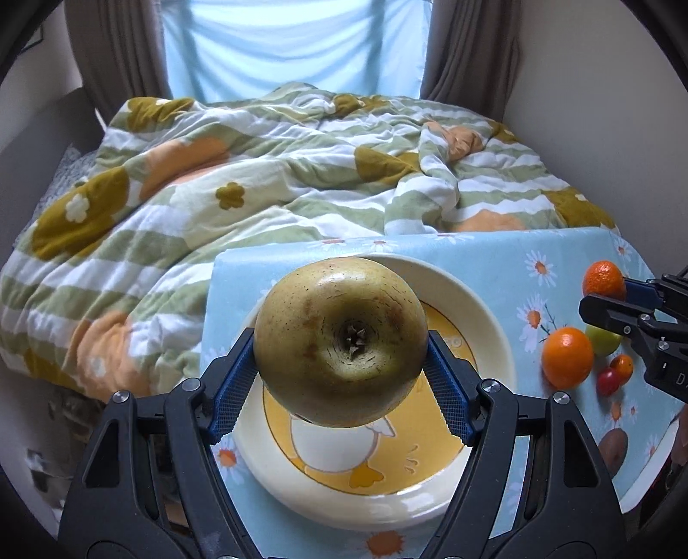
Question: Estimate how far from the lens point (429, 341) is. I need it in millimetres.
Answer: 97 mm

Question: Where along the depth axis is point (392, 91), counting from the camera in millimetres?
Answer: 1196 mm

Question: What's the difference between how far point (533, 260) is and how far point (234, 447) is from the camera in millimetres?
Answer: 112 mm

Question: Is point (139, 286) more distant from the camera than 1000 mm?
Answer: No

